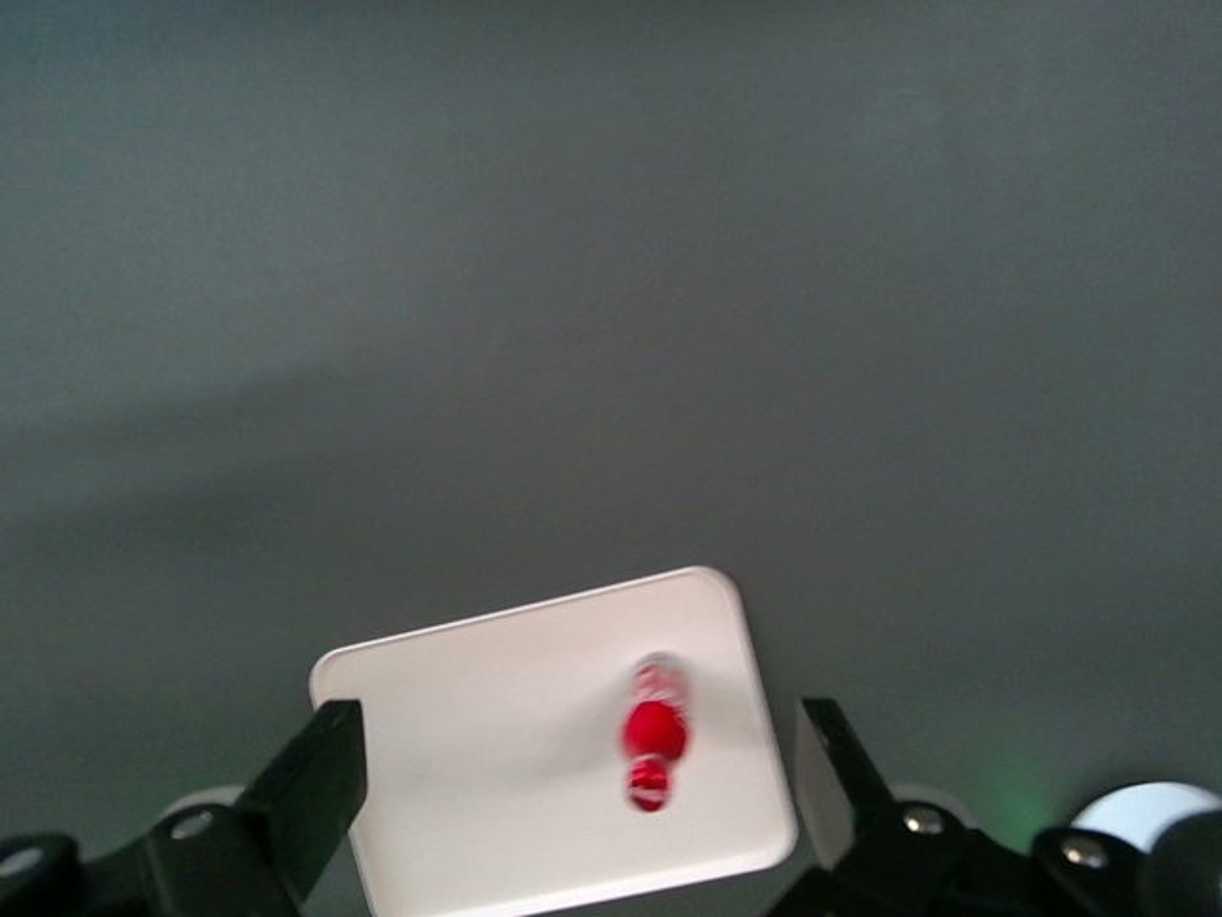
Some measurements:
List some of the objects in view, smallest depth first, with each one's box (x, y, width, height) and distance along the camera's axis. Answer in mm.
- red plastic bottle: [621, 653, 68, 159], 512 mm
- white rectangular tray: [311, 567, 485, 350], 647 mm

